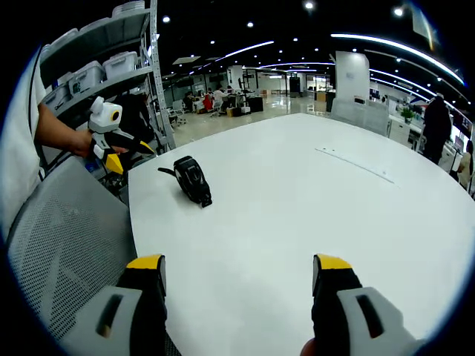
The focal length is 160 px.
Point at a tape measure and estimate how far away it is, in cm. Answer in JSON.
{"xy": [194, 179], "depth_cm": 29.4}
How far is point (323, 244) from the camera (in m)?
0.206
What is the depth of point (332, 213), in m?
0.253
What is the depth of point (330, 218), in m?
0.244
